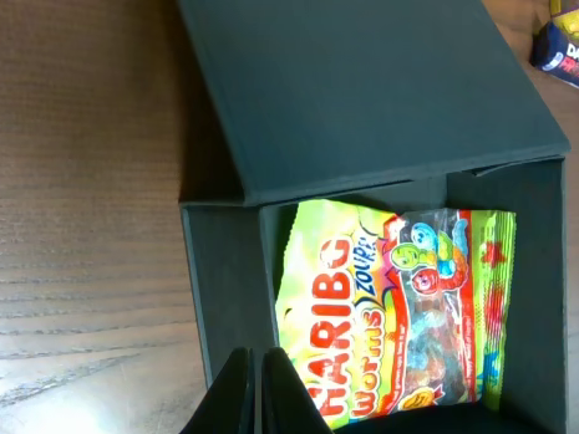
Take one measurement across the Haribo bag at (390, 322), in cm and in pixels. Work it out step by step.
Actual span ≈ 12.4 cm
Endpoints: (385, 413), (398, 215)
Apparent span = √((398 - 385)² + (413 - 215)²) = 198 px
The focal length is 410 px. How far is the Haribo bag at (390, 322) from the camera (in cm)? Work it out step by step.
Depth = focal length · actual span / apparent span = 410 · 12.4 / 198 = 25.7 cm
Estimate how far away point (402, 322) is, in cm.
24.7
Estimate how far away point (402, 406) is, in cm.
25.6
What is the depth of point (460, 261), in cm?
27.3
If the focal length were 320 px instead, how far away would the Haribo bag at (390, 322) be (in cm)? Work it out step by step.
Depth = focal length · actual span / apparent span = 320 · 12.4 / 198 = 20.0 cm
